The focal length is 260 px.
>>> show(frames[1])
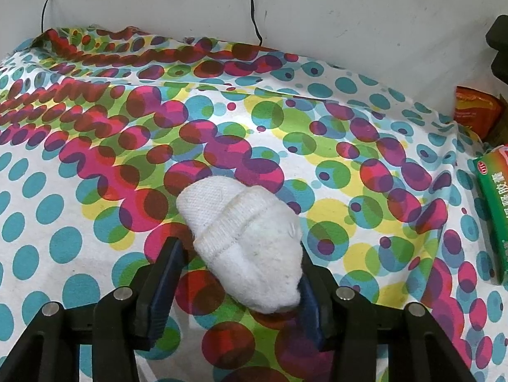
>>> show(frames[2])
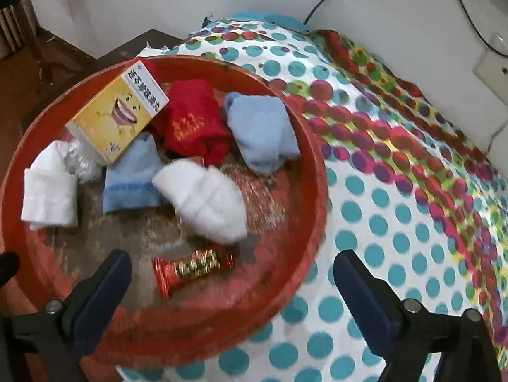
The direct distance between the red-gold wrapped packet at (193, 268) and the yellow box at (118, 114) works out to 13.9cm.
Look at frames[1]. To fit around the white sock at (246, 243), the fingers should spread 4.4cm.
